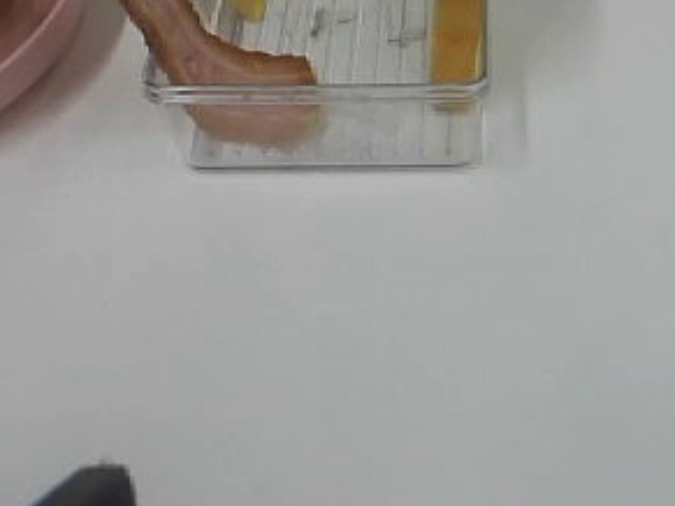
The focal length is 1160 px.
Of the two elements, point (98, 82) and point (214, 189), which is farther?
point (98, 82)

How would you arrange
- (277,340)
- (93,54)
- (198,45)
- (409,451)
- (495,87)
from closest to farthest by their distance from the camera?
1. (409,451)
2. (277,340)
3. (198,45)
4. (495,87)
5. (93,54)

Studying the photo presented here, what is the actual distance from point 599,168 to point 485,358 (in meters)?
0.103

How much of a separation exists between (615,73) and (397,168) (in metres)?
0.109

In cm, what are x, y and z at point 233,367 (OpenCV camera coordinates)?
(-3.7, 4.1, 41.9)

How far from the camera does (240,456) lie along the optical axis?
39.7 centimetres

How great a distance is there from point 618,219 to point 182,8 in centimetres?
18.9

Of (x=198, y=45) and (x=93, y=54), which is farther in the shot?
(x=93, y=54)

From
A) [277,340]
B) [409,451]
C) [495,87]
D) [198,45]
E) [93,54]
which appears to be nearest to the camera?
[409,451]

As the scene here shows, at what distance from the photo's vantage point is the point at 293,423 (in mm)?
402

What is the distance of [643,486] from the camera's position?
37.2 centimetres

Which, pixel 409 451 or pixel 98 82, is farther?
pixel 98 82

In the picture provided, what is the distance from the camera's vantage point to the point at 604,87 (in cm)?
49.1

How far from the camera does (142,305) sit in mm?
442

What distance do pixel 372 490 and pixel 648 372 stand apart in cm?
10.5

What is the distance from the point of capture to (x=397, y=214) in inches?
18.03

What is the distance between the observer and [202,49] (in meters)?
0.459

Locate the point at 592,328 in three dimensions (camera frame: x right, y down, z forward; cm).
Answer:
(9.2, 2.7, 41.3)

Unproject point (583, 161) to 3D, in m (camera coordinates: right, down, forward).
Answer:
(0.100, -0.037, 0.465)

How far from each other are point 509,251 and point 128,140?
0.558ft

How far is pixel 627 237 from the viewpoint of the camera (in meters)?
0.438

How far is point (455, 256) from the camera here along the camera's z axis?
1.448ft

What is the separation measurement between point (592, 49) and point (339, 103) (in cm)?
13.2
